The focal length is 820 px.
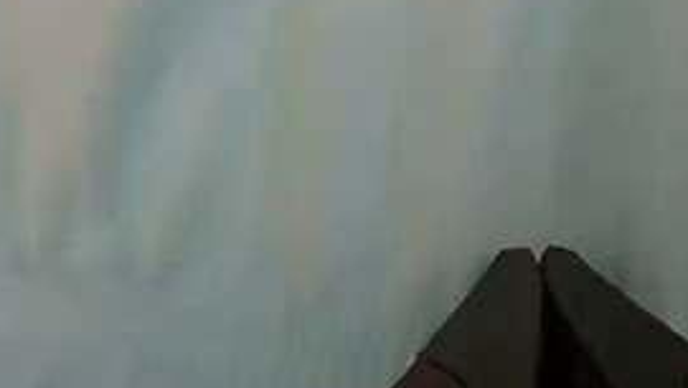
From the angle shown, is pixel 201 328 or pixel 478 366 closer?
pixel 478 366

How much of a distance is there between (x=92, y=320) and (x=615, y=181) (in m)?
0.08

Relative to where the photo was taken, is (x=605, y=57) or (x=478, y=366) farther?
(x=605, y=57)

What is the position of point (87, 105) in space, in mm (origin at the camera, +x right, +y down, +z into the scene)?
(-39, -14, 129)

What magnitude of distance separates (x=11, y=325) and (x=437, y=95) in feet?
0.24

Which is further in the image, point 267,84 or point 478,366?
point 267,84

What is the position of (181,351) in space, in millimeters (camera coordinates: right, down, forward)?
(-23, 23, 123)

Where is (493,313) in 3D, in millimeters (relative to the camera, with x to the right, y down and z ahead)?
(15, 12, 83)

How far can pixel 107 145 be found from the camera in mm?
129

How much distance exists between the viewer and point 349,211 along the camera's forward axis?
122mm

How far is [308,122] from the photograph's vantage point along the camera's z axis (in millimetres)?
125

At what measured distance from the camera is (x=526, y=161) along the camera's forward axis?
11.9cm

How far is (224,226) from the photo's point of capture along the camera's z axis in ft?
0.41

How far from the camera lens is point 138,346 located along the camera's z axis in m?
0.12

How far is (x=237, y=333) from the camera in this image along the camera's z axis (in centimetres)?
12.3

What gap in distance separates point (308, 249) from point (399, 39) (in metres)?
0.04

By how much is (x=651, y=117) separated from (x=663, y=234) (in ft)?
0.06

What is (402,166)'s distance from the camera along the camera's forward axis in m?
0.12

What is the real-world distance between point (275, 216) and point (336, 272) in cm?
1.2

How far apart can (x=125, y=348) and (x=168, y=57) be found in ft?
0.14

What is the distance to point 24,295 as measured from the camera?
129 mm
